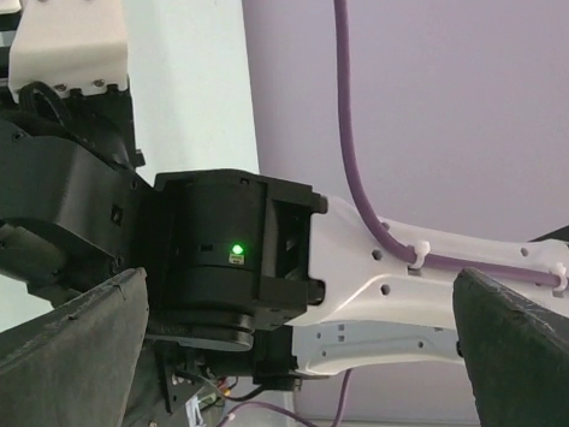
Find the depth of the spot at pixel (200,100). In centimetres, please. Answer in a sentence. The distance between the lens and the spot at pixel (200,100) is 66.4cm.
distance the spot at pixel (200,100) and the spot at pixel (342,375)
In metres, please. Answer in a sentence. Going straight from the spot at pixel (200,100) to the spot at pixel (342,375) covers 0.526m.
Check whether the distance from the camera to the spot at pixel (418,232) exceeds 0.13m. yes
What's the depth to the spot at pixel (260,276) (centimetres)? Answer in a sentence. The camera sees the spot at pixel (260,276) at a depth of 23.7cm.
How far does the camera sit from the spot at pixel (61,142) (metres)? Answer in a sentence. The camera sees the spot at pixel (61,142) at a depth of 0.204m.
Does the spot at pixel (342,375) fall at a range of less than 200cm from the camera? yes
